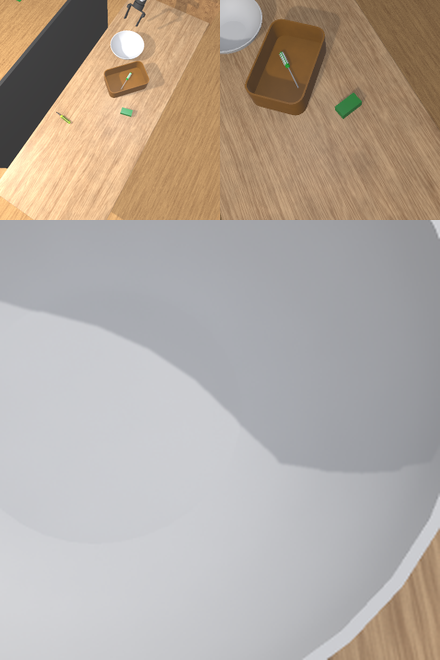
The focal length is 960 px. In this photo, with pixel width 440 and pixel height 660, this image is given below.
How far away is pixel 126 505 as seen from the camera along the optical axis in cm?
27.5

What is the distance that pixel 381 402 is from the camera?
10.37 inches

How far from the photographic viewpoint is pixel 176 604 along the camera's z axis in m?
0.257

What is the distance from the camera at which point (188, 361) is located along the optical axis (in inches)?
11.46

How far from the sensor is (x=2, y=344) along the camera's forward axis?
11.52 inches

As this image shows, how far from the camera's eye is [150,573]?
0.266m

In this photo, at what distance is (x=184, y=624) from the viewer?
250 millimetres
